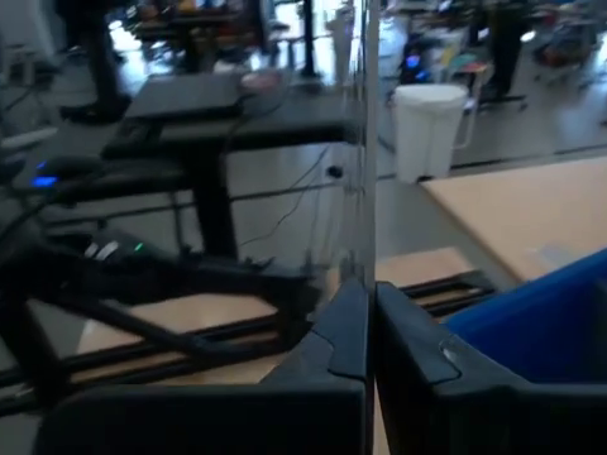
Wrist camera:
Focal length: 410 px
the depth at the surface at column 401, row 263 in centimeters?

83.1cm

Tell me the distance between the surface at column 318, row 99 and the surface at column 400, row 109. Use centimeters.

163.9cm

In this picture, how far from the camera is the surface at column 318, row 99 in centimeters?

104.7cm

distance camera the surface at column 242, row 283
Use centimeters.

54.1cm

How far is the surface at column 479, row 365 from where the picture was taken in centimeters?

6.2cm

